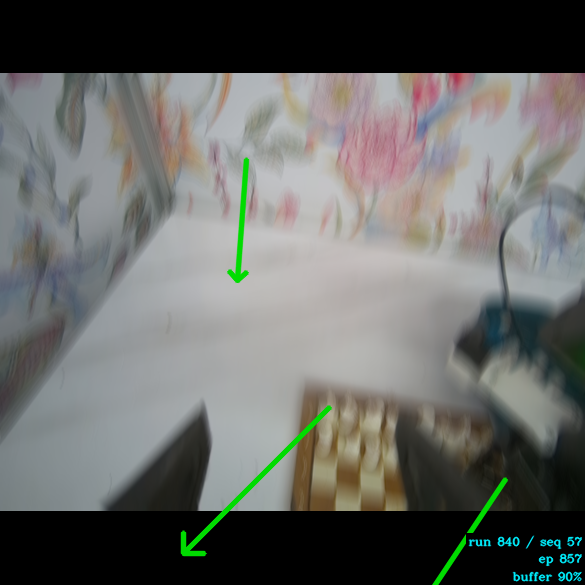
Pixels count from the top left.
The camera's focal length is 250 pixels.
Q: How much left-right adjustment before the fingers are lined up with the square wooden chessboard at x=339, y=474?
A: About 39 millimetres right.
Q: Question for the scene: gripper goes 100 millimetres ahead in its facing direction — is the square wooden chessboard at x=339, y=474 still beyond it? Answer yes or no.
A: No.
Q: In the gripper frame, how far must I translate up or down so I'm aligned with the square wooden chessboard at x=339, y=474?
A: Approximately 195 millimetres down.
